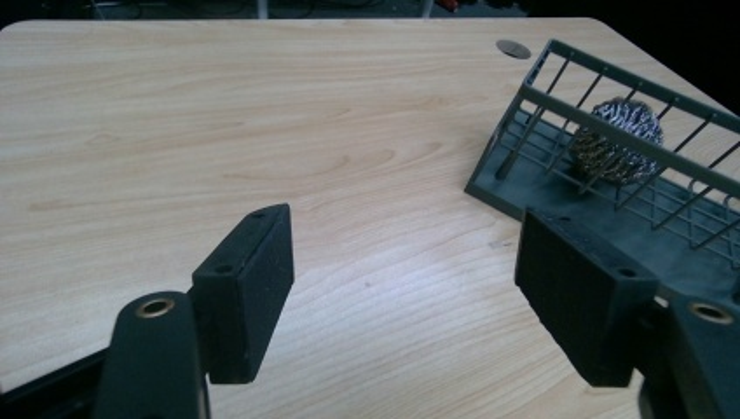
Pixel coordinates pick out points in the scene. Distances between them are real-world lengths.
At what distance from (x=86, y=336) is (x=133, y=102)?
199 millimetres

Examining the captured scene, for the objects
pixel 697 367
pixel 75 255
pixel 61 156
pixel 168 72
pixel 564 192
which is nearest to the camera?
pixel 697 367

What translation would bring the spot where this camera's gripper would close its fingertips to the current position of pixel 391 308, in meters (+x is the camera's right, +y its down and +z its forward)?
(0.004, 0.055, 0.130)

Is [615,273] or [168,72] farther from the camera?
[168,72]

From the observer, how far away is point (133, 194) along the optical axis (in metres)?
0.26

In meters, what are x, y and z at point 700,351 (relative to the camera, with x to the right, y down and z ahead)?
(0.047, 0.020, 0.054)

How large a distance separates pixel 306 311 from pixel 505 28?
511mm

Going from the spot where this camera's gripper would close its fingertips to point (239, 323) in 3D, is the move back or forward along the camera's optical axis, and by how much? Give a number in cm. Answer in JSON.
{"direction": "back", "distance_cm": 4.4}

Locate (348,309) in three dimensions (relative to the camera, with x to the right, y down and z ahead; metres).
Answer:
(-0.014, 0.062, 0.237)

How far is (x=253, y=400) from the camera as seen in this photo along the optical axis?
196 millimetres

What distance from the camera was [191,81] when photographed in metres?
0.34

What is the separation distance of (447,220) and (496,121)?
158mm

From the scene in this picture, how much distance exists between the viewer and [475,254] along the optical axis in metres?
0.28

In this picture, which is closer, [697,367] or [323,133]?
[697,367]

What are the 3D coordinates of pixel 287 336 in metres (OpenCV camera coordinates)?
(-0.048, 0.073, 0.220)

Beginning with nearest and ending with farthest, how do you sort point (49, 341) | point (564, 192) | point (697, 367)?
point (697, 367), point (49, 341), point (564, 192)

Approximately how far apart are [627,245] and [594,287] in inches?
10.69

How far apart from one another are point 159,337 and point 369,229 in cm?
22.2

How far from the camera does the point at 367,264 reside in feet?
0.85

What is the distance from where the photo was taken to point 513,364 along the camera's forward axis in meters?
0.23

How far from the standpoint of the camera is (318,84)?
0.38m

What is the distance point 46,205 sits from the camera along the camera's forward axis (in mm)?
240

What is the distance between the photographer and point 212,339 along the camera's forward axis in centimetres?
7.1

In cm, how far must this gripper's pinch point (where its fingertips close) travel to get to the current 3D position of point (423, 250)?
16.5

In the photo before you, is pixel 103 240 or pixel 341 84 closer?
pixel 103 240

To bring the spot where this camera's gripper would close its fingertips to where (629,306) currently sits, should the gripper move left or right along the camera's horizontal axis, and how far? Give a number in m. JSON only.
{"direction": "right", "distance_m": 0.037}
